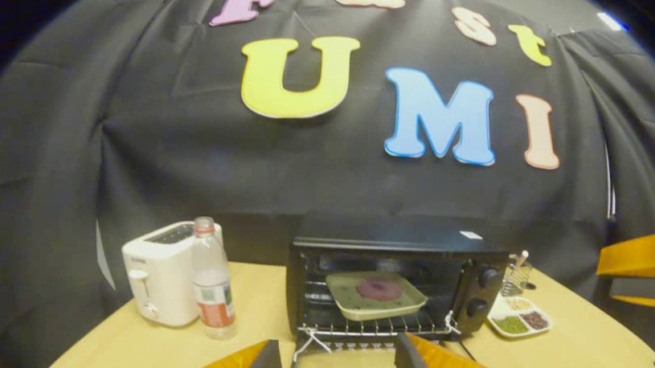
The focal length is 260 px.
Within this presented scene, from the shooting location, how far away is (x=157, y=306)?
13.68 inches

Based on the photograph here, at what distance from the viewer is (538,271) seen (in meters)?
0.59

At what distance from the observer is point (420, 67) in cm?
72.0

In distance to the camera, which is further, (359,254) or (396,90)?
(396,90)

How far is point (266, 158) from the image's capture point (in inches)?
27.83

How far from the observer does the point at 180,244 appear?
0.40m

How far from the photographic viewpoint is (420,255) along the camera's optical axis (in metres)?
0.34

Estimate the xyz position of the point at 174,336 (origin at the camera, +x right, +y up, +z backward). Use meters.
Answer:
(-0.284, -0.297, -0.327)

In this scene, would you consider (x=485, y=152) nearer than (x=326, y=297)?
No

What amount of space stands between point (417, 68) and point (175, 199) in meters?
0.89

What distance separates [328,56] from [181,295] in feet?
2.65

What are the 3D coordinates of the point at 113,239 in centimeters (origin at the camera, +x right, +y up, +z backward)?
(-80.6, -19.1, -69.9)

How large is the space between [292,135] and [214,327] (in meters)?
0.57

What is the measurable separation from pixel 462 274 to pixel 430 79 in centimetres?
67.1

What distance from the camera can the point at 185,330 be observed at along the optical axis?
0.35m

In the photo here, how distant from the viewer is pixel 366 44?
72.6 centimetres
